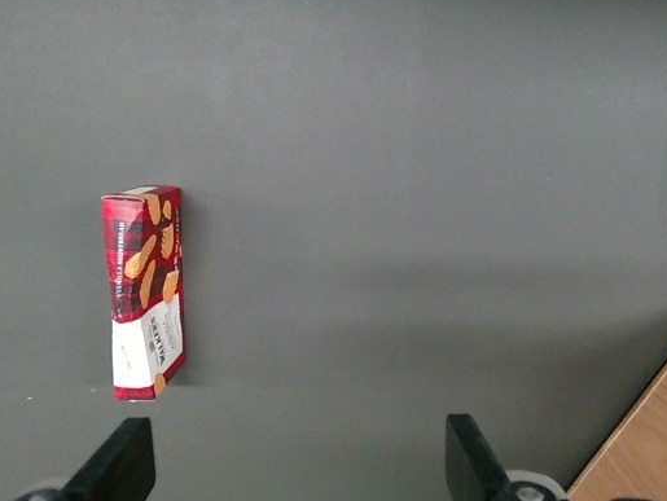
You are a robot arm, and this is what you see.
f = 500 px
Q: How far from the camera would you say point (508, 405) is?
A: 59.7cm
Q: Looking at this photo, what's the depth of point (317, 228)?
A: 54.3cm
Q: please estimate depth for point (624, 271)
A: 56.0cm
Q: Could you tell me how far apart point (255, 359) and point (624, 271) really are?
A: 42.8cm
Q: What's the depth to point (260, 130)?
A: 51.8cm
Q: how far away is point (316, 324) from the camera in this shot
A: 56.8cm
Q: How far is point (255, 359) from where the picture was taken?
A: 57.5cm
